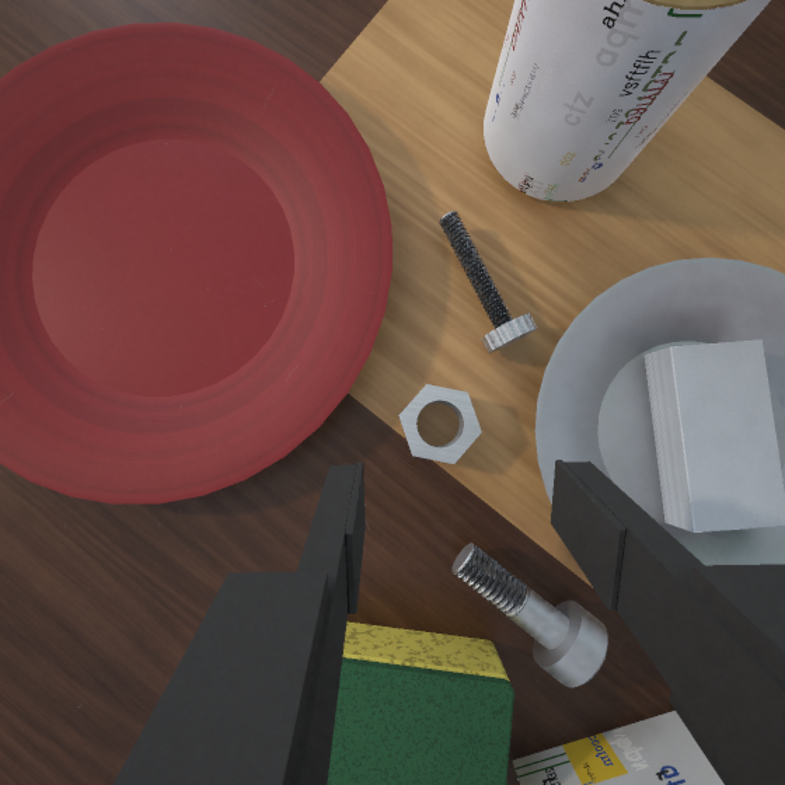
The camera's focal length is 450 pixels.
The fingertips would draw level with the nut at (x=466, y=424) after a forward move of 2.1in.
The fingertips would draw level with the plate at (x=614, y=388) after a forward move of 2.7in.
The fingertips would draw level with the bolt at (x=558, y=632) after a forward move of 0.8in.
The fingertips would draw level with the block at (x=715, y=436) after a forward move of 1.6in.
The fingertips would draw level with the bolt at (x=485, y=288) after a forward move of 2.9in.
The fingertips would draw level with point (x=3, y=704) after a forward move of 1.4in.
